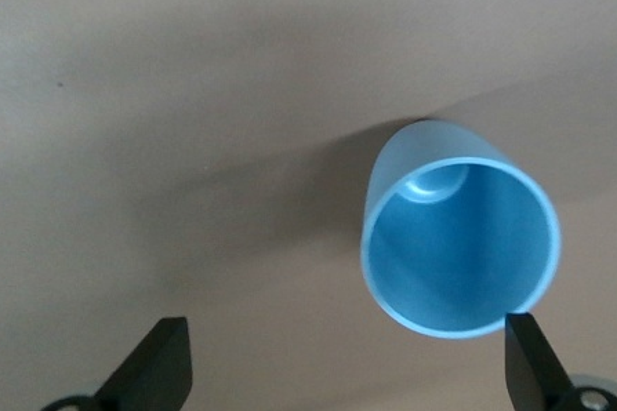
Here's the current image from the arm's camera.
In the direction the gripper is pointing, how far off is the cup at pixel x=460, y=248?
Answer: Around 4.2 inches forward.
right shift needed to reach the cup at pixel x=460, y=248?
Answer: Yes.
